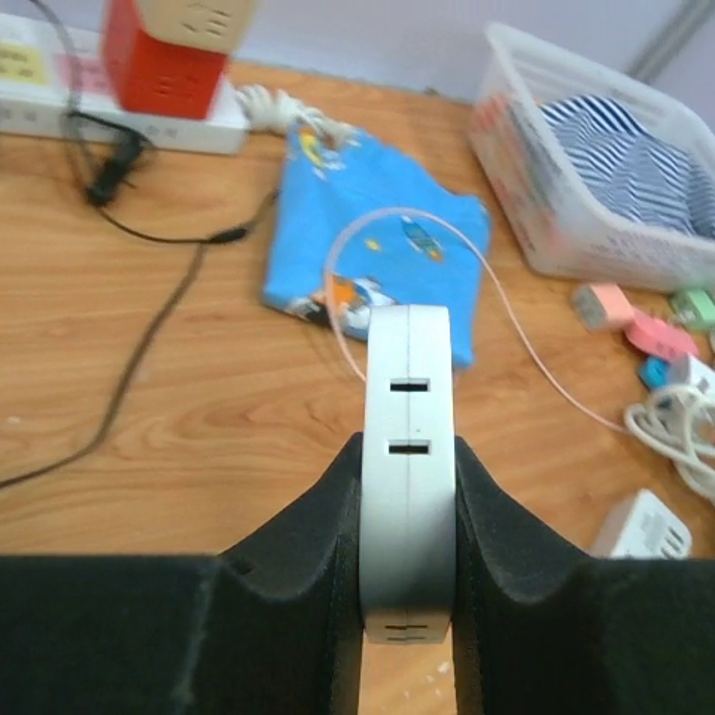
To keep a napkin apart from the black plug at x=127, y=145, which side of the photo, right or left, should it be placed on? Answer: Right.
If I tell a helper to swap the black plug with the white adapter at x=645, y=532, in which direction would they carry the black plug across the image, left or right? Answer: Right.
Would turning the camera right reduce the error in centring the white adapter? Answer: Yes.
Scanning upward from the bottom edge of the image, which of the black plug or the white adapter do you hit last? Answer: The black plug.
